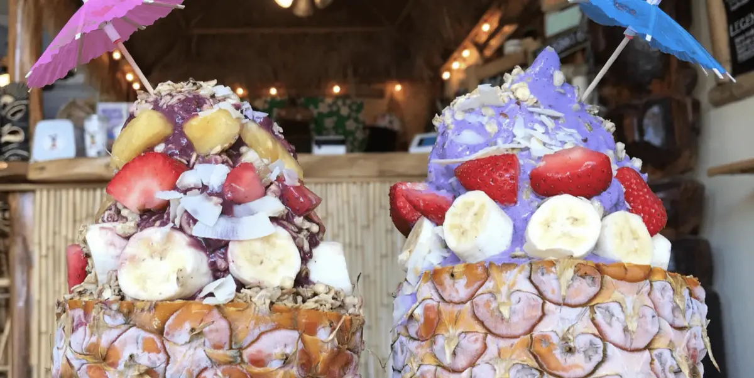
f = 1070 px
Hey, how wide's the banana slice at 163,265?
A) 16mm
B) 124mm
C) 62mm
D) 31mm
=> D
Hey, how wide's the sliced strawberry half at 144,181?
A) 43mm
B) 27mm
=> B
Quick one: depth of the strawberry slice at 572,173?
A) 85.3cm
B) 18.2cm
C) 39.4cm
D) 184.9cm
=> C
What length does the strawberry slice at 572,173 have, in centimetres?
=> 3.1cm
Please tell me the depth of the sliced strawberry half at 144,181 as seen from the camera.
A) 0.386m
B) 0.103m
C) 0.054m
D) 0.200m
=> A
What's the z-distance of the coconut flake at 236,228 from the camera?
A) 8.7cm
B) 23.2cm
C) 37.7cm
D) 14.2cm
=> C
